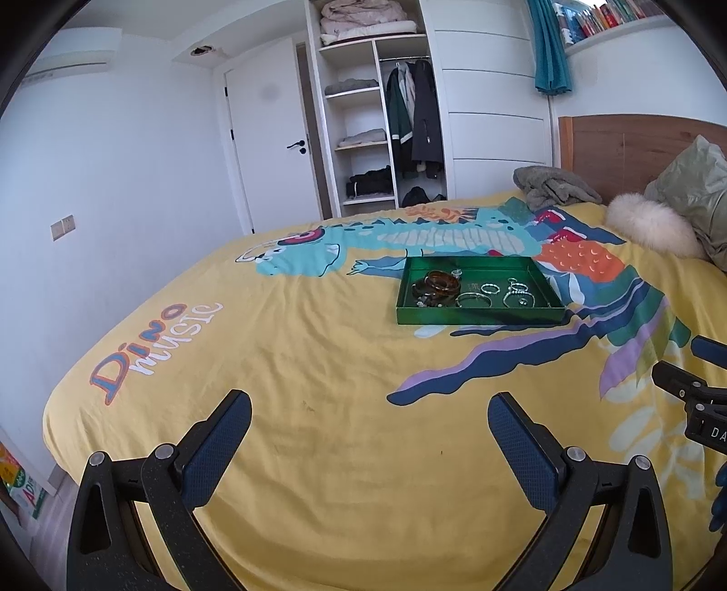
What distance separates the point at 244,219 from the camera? I'd say 242 cm.
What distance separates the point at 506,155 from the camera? I'd say 137 cm.
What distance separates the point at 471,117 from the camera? I'd say 128 cm.
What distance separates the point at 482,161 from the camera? I'd say 142 cm.
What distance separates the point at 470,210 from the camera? I'd say 109 cm.
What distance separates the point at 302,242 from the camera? I'd say 98 cm.
